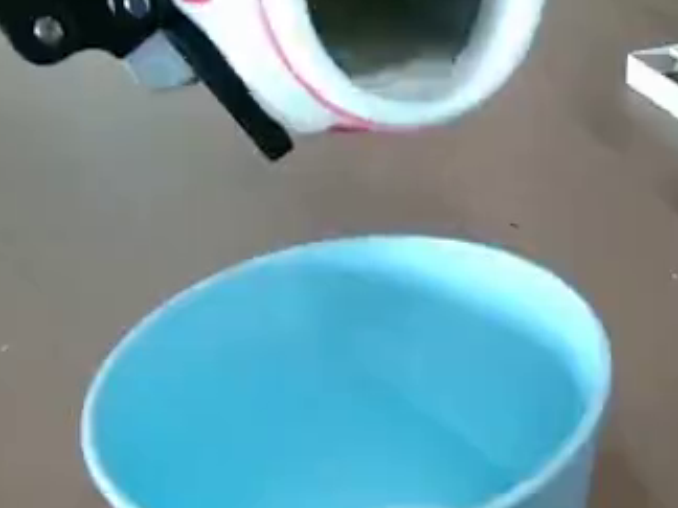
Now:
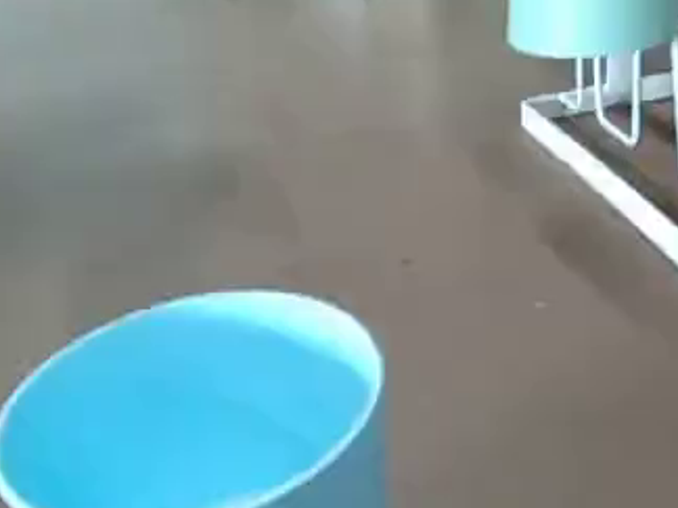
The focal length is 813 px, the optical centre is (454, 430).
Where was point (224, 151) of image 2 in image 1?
hidden
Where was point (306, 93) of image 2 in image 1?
hidden
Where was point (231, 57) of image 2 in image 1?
hidden
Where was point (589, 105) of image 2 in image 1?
out of view
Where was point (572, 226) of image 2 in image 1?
out of view
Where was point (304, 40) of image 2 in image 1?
out of view
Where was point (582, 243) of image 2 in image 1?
out of view
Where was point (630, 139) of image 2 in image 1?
out of view
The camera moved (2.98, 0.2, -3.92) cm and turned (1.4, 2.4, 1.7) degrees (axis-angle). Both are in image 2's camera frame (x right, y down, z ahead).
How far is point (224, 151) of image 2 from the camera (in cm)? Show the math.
Match in image 1: hidden, so can't triangulate
Estimated depth ≈ 48.9 cm
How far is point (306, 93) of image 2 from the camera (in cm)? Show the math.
Match in image 1: hidden, so can't triangulate
Estimated depth ≈ 56.5 cm
